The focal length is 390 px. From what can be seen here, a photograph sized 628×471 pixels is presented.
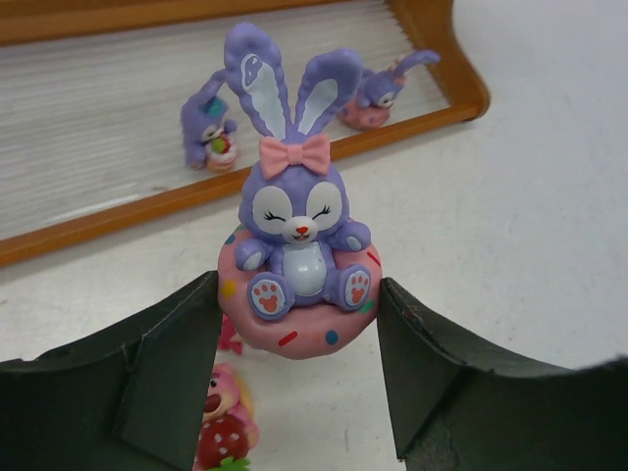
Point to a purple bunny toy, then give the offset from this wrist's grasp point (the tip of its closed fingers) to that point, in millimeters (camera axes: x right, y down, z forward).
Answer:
[294, 211], offset (0, -26, -33)

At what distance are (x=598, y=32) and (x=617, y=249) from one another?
1.138 feet

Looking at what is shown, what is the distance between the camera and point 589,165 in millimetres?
438

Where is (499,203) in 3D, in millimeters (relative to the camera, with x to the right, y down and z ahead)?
(186, -36, 381)

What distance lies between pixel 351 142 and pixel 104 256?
0.21m

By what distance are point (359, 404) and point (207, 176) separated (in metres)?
0.21

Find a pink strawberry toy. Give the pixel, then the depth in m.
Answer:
(221,422), 0.210 m

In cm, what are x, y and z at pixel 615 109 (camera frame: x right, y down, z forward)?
(39.1, -16.8, 49.0)

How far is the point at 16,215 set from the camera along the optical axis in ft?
0.85

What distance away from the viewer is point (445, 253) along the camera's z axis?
343 mm

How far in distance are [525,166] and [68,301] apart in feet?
1.43

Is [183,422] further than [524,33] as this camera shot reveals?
No

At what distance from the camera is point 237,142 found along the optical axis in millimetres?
325

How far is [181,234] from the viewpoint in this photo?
0.939 feet

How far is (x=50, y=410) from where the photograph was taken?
2.09 inches

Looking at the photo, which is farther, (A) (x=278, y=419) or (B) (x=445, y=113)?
(B) (x=445, y=113)

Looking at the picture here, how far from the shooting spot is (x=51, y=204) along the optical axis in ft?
0.88

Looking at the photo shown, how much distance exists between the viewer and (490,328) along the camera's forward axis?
0.33 meters

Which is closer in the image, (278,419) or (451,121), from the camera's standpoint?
(278,419)
